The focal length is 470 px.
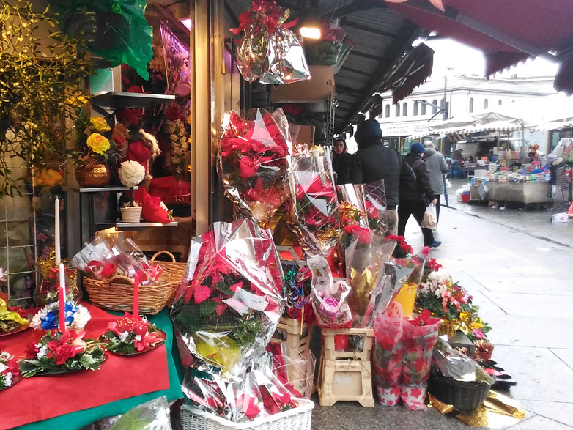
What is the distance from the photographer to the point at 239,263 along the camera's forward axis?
2.55 metres

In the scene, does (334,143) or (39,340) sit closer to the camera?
(39,340)

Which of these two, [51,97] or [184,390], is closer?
[51,97]

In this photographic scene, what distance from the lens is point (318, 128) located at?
579 centimetres

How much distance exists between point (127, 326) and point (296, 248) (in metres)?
1.75

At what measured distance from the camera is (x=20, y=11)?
2305 millimetres

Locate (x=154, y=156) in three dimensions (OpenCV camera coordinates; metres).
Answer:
(-0.92, -0.41, 3.27)

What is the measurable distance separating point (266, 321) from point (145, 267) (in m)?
0.84

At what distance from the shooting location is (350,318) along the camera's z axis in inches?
124

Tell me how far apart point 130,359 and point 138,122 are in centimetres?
175

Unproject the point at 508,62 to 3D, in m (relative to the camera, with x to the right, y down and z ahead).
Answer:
(2.37, -1.63, 5.03)

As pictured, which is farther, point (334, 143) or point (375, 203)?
point (334, 143)

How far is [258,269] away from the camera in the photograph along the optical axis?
2591 mm

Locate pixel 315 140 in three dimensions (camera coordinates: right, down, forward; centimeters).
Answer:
(36, -93, 588)

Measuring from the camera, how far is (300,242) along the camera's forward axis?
3359 mm

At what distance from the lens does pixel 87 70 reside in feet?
7.68

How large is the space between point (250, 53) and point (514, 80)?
4602 cm

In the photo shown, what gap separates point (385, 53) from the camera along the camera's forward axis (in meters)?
7.14

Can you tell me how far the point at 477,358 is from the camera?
3642 millimetres

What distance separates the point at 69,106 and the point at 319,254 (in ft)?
5.98

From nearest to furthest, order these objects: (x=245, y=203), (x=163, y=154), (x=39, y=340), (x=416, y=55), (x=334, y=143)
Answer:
(x=39, y=340)
(x=245, y=203)
(x=163, y=154)
(x=416, y=55)
(x=334, y=143)

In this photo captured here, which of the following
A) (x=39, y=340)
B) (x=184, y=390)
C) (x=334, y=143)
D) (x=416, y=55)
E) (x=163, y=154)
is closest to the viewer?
(x=39, y=340)

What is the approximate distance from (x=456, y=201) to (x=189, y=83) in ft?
58.5
